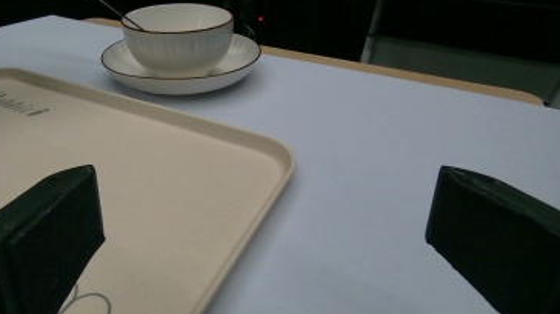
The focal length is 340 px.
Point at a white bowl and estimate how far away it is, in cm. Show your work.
Location: (177, 46)
Opposite edges: (125, 40), (230, 40)
Size in pixels = 230 - 125 = 105 px
Actual size ≈ 10.1 cm
Depth = focal length · actual size / size in pixels = 340 · 10.1 / 105 = 32.7 cm
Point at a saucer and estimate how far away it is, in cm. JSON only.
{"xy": [180, 83], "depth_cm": 31.8}
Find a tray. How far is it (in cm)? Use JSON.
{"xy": [8, 125], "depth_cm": 30.0}
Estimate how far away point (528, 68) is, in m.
1.33
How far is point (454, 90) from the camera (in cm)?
37.0
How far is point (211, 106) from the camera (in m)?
0.33
